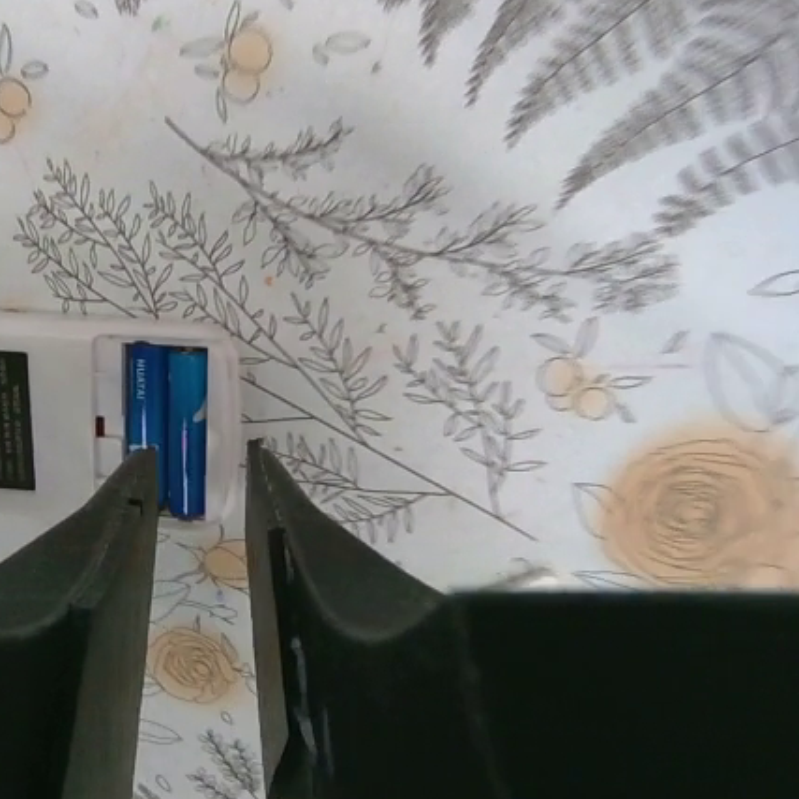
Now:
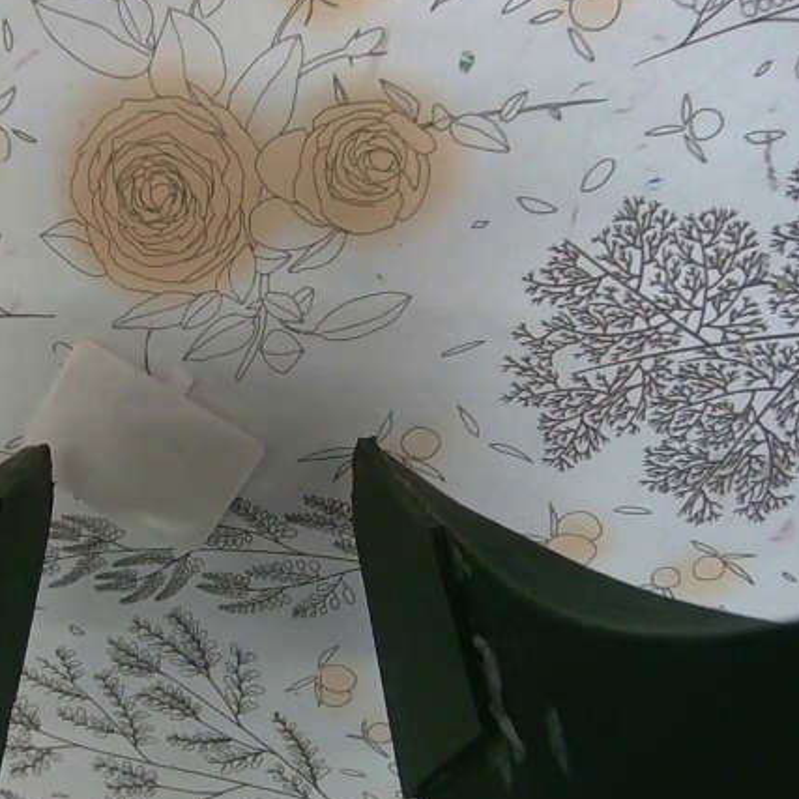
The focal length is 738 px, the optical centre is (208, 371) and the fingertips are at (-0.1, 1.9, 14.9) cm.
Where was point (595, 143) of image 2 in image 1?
out of view
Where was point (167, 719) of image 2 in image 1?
out of view
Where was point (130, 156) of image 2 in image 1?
[694, 476]
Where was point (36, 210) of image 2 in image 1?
[587, 466]
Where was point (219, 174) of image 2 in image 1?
[750, 529]
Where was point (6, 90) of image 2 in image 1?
[639, 376]
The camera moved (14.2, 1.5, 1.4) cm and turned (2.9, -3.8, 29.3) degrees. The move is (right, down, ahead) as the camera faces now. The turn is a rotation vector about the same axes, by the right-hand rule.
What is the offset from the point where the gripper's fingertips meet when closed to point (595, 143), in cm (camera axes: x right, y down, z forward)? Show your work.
Same point in image 1: out of view, so can't triangulate
Estimated depth ≈ 13.9 cm
Right of the camera = (x - centre x) * depth / focal length = (595 - 208) * 13.9 / 738 = 7.3 cm
Down from the camera = (y - centre y) * depth / focal length = (143 - 371) * 13.9 / 738 = -4.3 cm
Offset = (right, down, depth) - fingertips = (7.3, -4.3, 13.9) - (-0.1, 1.9, 14.9) = (7.4, -6.2, -1.0) cm
Between the fingers? no
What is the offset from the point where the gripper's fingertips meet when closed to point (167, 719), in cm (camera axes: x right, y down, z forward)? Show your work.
Same point in image 1: out of view, so can't triangulate
Estimated depth ≈ 19.9 cm
Right of the camera = (x - centre x) * depth / focal length = (167 - 208) * 19.9 / 738 = -1.1 cm
Down from the camera = (y - centre y) * depth / focal length = (719 - 371) * 19.9 / 738 = 9.4 cm
Offset = (right, down, depth) - fingertips = (-1.1, 9.4, 19.9) - (-0.1, 1.9, 14.9) = (-1.0, 7.5, 5.0) cm
Between the fingers? no
